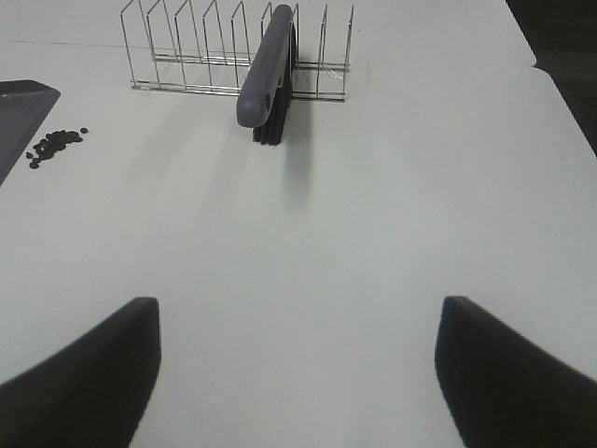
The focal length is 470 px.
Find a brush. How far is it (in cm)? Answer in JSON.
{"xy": [265, 76], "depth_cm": 45.0}
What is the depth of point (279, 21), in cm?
58.7
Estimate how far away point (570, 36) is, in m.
2.541
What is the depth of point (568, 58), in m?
2.383
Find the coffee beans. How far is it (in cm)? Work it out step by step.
Pixel: (53, 145)
Opposite edges: (28, 159), (75, 130)
Apparent size = sqrt((75 - 28)**2 + (159 - 130)**2) = 55 px
True size ~ 6.5 cm
Depth = focal length * true size / apparent size = 470 * 6.5 / 55 = 55.5 cm
